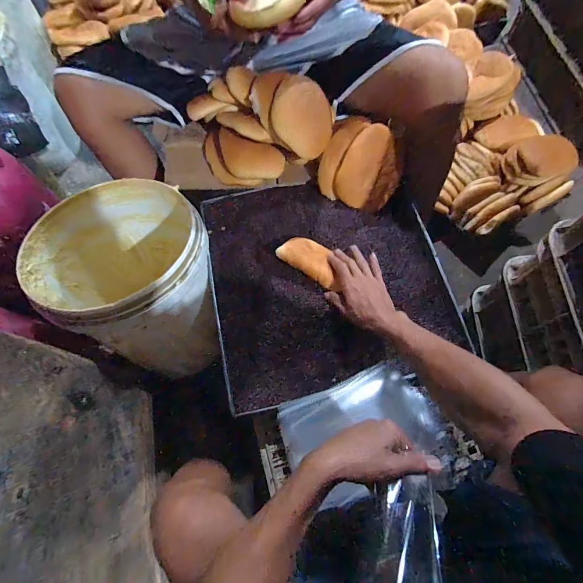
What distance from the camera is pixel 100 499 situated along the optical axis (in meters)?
0.484

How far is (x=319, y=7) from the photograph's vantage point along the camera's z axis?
47.0 centimetres

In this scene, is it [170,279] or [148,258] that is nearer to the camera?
[170,279]

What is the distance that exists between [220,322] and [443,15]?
1.133 meters

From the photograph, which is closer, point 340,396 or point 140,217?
point 340,396

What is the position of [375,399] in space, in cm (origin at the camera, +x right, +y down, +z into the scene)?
(14.6, 18.8, 55.7)

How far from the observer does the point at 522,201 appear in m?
0.965

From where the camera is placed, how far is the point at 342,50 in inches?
26.13

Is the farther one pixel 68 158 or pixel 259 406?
pixel 68 158

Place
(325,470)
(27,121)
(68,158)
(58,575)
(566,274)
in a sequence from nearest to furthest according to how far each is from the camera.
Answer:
(325,470), (58,575), (566,274), (27,121), (68,158)

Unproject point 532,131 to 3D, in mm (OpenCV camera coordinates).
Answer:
(708, -468, 971)

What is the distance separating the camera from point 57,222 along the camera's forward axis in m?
0.611

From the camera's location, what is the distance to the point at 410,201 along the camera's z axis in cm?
69.6

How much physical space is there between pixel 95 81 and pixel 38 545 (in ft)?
2.522

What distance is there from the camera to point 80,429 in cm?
46.8

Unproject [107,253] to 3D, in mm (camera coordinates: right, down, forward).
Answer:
(-413, -83, 742)

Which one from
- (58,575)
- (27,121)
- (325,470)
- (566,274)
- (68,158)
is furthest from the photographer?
(68,158)

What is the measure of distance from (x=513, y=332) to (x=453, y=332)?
131 millimetres

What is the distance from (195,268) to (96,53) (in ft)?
1.537

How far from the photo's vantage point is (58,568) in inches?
15.26

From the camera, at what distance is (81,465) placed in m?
0.460

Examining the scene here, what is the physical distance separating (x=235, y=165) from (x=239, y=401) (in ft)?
1.535

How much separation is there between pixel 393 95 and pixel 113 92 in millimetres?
565
